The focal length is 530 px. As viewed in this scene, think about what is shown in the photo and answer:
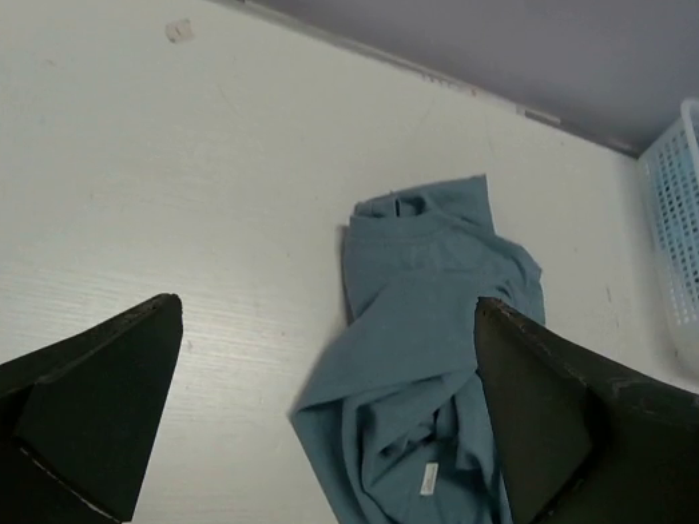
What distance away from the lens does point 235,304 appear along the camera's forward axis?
443 mm

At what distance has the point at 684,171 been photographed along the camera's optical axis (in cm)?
66.9

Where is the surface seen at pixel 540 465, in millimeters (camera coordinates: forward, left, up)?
(99, -36, -38)

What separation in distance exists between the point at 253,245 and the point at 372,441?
194mm

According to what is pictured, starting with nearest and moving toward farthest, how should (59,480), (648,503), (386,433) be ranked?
(648,503) → (59,480) → (386,433)

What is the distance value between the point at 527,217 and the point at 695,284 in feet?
0.735

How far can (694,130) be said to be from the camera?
73.8 centimetres

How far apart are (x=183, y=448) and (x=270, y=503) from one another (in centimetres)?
8.0

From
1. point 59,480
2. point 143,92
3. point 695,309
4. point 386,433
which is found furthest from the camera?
point 695,309

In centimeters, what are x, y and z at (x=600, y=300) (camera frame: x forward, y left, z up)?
(64.5, -30.8, -4.7)

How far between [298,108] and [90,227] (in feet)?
0.777

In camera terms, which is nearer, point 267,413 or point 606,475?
point 606,475

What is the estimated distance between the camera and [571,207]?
26.60 inches

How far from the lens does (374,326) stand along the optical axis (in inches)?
17.68

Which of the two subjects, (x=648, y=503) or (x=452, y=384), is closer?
(x=648, y=503)

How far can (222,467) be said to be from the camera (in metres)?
0.399

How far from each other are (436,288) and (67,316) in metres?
0.302

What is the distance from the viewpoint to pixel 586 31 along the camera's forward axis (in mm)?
599

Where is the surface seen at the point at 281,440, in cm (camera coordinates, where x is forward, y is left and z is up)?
(42.5, 5.5, -14.3)

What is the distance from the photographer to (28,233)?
39.1cm

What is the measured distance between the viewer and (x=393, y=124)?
23.09 inches

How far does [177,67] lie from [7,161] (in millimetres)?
173

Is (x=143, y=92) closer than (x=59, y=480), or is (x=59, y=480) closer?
(x=59, y=480)
